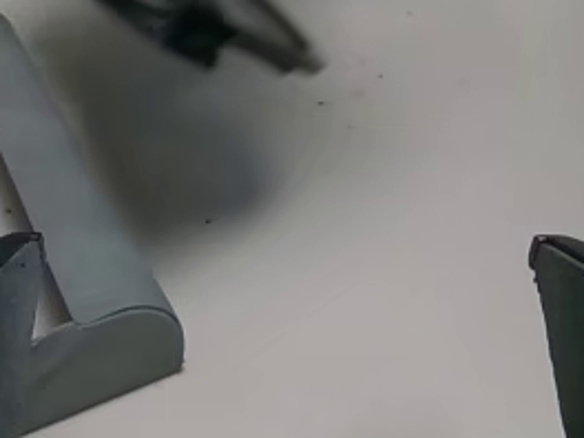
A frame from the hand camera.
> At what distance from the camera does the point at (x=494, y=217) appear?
About 0.232 m from the camera.
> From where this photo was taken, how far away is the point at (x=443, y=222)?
The camera is 0.232 m from the point at (x=443, y=222).
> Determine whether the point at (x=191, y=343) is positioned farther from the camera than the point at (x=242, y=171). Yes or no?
no
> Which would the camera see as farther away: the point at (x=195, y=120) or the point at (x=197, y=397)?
The point at (x=195, y=120) is more distant.
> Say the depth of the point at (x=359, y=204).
That's 0.239 m.
